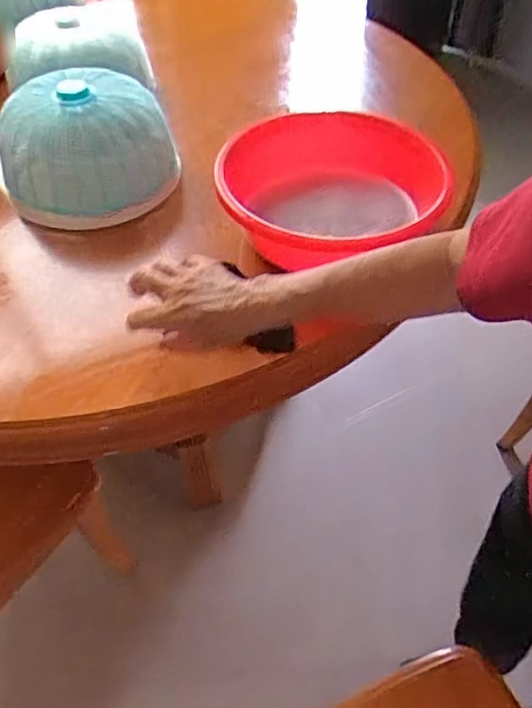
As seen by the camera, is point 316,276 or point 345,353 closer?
point 316,276

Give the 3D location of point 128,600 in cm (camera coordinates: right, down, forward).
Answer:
(-34.2, 61.4, 140.7)

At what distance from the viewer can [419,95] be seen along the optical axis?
1.311 meters

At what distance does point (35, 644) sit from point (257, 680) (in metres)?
0.581

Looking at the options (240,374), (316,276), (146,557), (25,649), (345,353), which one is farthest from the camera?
(146,557)

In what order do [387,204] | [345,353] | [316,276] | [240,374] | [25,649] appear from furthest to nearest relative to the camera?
[25,649]
[387,204]
[345,353]
[240,374]
[316,276]

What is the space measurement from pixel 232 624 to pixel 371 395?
0.706m

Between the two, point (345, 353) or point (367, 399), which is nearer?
point (345, 353)

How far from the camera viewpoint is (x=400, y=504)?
4.969 feet

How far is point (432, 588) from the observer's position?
59.54 inches

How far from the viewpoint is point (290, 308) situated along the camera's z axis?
1.567 feet

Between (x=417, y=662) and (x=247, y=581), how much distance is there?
2.752 ft

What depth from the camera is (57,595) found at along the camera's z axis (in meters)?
1.301

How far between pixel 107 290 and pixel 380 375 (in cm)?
94.8

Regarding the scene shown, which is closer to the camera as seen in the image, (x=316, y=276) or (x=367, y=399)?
(x=316, y=276)

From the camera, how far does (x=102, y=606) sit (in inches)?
54.32

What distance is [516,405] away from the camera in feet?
4.940

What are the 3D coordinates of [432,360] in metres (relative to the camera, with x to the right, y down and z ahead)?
(0.449, 0.016, 1.523)

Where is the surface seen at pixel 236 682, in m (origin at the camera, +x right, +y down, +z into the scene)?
(-0.078, 0.859, 1.473)

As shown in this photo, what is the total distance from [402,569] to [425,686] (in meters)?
0.865

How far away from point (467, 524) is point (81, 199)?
127.1cm

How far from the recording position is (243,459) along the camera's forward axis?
147.8cm

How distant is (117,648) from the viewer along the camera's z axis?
1400 mm
